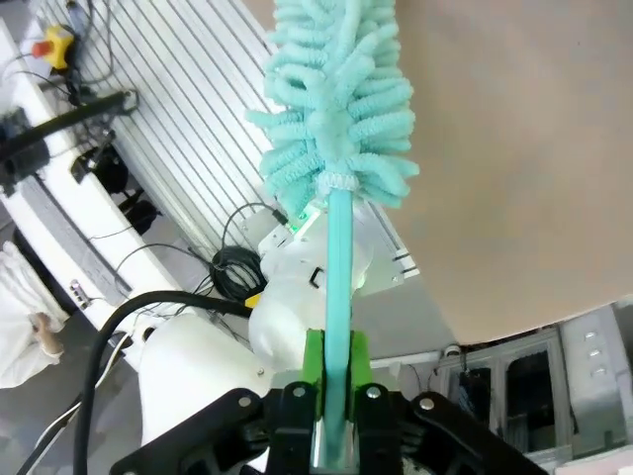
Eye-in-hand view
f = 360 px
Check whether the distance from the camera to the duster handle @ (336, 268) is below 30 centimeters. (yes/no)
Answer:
yes
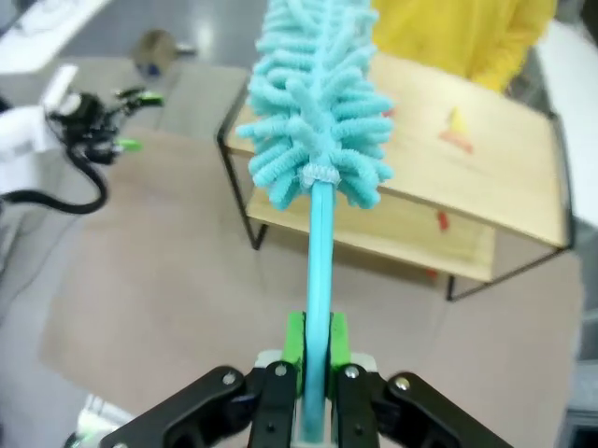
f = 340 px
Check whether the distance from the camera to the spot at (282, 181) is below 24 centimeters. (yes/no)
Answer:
yes
